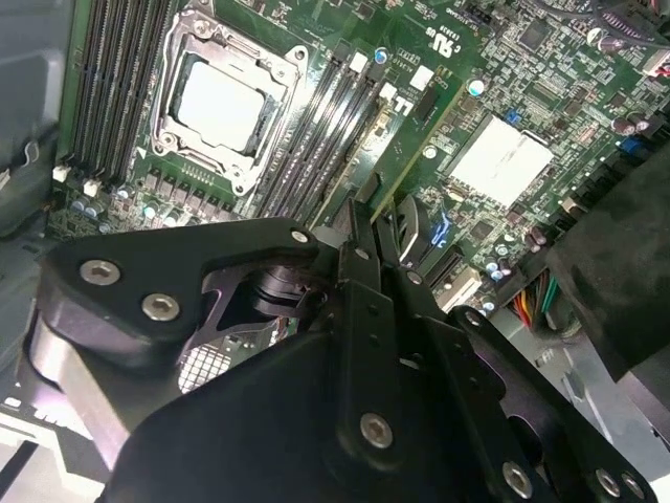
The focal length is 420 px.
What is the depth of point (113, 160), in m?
0.271
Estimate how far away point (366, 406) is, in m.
0.066
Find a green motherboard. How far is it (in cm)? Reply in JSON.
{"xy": [468, 79], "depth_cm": 22.6}
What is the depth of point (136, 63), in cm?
23.4
